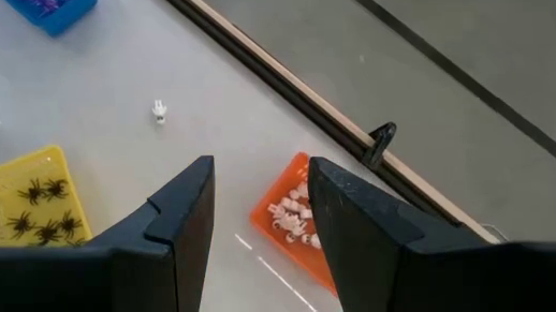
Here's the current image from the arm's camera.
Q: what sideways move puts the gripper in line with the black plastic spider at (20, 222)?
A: I'd say 27.5 centimetres to the left.
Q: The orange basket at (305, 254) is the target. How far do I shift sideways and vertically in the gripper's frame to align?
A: Move 7.8 centimetres to the right and 27.0 centimetres down.
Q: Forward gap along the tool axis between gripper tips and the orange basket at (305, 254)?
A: 26.5 centimetres from the fingertips.
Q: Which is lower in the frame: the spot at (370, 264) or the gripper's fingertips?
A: The spot at (370, 264) is lower in the frame.
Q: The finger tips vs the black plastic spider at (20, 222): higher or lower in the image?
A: The finger tips are higher in the image.
